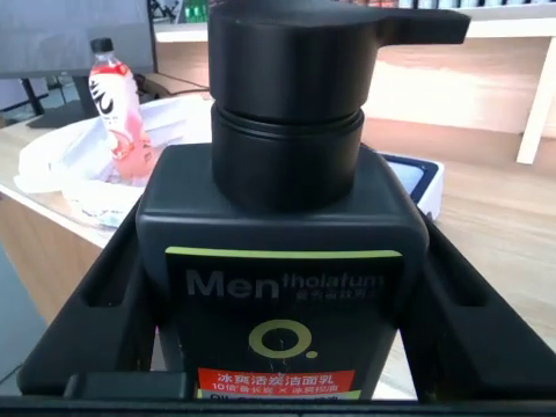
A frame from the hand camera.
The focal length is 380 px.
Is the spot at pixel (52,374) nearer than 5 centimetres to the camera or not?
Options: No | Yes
No
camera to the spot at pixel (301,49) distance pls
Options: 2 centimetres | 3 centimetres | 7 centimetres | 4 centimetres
7 centimetres
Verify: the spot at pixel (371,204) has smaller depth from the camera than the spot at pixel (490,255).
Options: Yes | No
Yes
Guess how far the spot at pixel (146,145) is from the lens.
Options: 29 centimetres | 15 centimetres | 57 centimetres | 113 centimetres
57 centimetres
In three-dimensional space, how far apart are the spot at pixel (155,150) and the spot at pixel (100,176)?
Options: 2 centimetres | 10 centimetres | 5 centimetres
10 centimetres
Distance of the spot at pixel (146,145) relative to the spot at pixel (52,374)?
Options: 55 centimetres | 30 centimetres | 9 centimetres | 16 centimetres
55 centimetres
